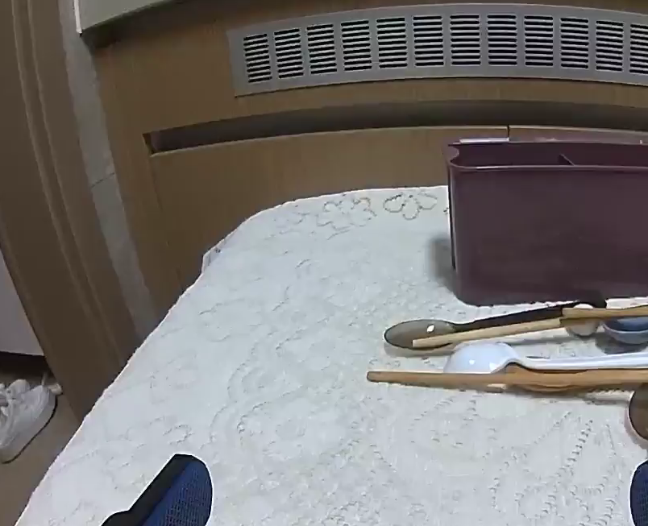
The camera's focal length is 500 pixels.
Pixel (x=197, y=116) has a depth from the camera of 57.7 cm.
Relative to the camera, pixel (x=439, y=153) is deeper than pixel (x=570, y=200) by 22.2 cm.
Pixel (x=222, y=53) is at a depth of 53.4 cm.
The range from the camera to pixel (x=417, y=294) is 37.7 cm.
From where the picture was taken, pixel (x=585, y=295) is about 33.2 cm away.
